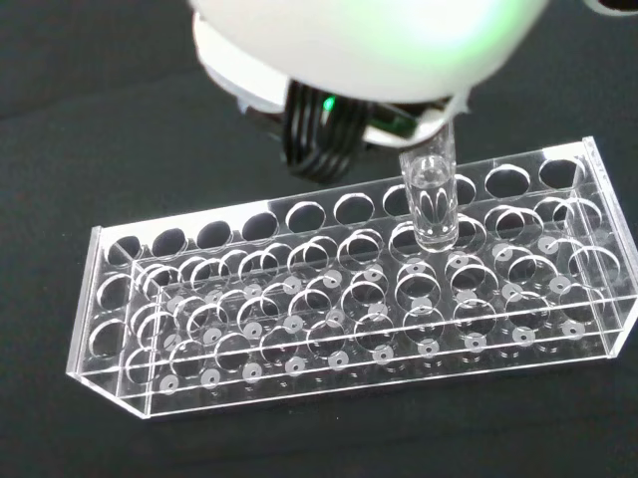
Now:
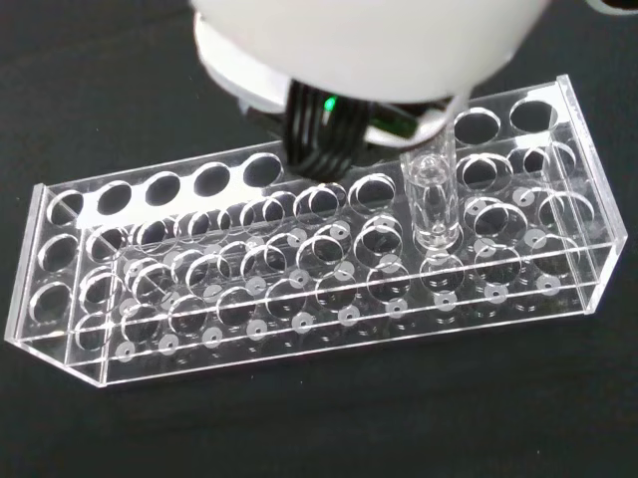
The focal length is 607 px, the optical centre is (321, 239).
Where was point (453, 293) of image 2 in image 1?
[484, 337]
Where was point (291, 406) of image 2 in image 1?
[328, 441]
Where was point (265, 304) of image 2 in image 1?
[303, 342]
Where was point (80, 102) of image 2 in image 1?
[124, 145]
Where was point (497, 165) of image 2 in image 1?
[525, 217]
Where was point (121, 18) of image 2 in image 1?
[162, 67]
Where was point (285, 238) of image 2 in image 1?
[322, 280]
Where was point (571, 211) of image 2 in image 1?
[596, 263]
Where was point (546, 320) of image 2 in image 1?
[571, 363]
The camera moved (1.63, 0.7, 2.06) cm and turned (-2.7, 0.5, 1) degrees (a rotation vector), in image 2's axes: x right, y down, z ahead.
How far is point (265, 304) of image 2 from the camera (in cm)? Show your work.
Match in image 1: (303, 342)
Lens distortion: small
Without the rotation = (303, 342) rotated by (2.7, -0.5, -1) degrees = (299, 313)
Parallax in x = 299 − 265 = 34 px
Pixels from centre = 299 − 321 = -22 px
Depth = (focal length × move right − pixels from centre × move ahead) / parallax = (607 × 1.63 − (-22) × 2.06) / 34 = (989.41 − (-45.32)) / 34 = 1034.73 / 34 = 30.4 cm
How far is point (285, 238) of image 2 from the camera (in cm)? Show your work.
Match in image 1: (322, 280)
Lens distortion: small
Without the rotation = (322, 280) rotated by (2.7, -0.5, -1) degrees = (317, 251)
Parallax in x = 317 − 285 = 32 px
Pixels from centre = 317 − 321 = -4 px
Depth = (focal length × move right − pixels from centre × move ahead) / parallax = (607 × 1.63 − (-4) × 2.06) / 32 = (989.41 − (-8.24)) / 32 = 997.65 / 32 = 31.2 cm
